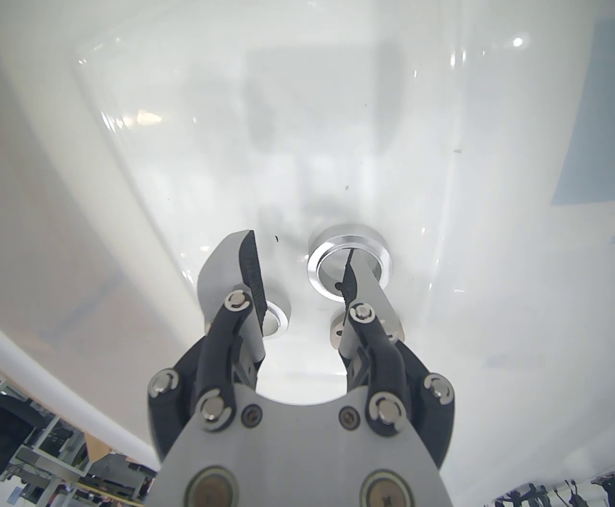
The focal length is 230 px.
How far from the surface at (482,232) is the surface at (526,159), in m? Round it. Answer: Approximately 0.04 meters.
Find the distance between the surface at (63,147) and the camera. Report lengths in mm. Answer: Roughly 125 millimeters from the viewpoint.
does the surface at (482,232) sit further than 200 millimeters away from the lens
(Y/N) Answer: N.
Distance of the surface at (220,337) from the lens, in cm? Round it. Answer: Maybe 8 centimeters.
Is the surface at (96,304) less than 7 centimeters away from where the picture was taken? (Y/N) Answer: N.
